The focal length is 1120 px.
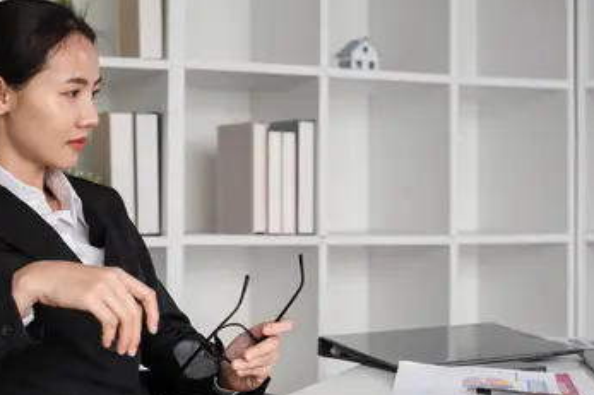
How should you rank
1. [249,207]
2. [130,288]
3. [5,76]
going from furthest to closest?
[249,207] > [5,76] > [130,288]

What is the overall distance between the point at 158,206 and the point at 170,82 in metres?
0.30

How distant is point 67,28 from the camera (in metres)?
1.78

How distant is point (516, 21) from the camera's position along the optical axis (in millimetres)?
3285

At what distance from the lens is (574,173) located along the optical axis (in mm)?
3104

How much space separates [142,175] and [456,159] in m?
0.84

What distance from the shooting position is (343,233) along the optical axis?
3.08 meters

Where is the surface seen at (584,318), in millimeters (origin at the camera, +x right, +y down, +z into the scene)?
(791, 334, 3128)

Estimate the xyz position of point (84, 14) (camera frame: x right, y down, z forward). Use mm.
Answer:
(-536, -462, 2806)

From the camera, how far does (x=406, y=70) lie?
126 inches

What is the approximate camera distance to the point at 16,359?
1595mm

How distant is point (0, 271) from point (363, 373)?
1.77ft

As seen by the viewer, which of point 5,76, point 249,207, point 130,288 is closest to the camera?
point 130,288

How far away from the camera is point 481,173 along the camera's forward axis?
3.42 metres

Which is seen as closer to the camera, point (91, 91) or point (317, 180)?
point (91, 91)

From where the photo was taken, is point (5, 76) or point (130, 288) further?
point (5, 76)

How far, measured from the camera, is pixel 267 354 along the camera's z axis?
159 centimetres

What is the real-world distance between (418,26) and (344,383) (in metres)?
1.81

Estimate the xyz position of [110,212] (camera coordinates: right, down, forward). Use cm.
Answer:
(-32, 3, 191)

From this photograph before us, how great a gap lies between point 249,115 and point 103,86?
0.44 metres

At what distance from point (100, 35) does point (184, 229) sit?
22.1 inches

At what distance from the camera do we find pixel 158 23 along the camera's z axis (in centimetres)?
270
